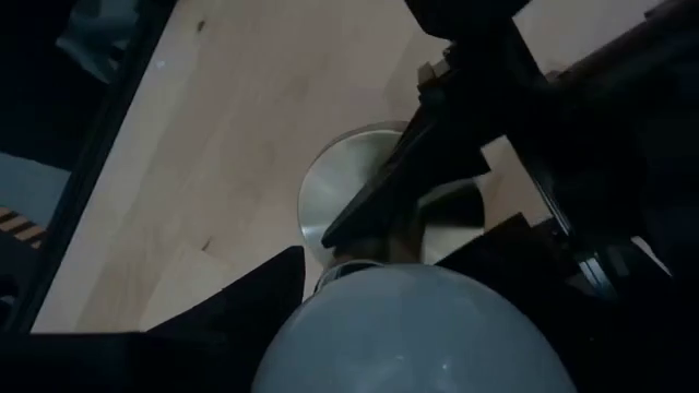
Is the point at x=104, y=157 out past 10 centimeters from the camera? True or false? true
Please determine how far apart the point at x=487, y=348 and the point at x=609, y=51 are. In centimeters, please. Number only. 8.8
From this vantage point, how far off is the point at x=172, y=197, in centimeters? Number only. 25.1
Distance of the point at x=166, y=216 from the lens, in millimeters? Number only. 251
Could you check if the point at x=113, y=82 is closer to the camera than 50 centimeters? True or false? true
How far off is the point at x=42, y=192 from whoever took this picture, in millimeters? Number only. 260
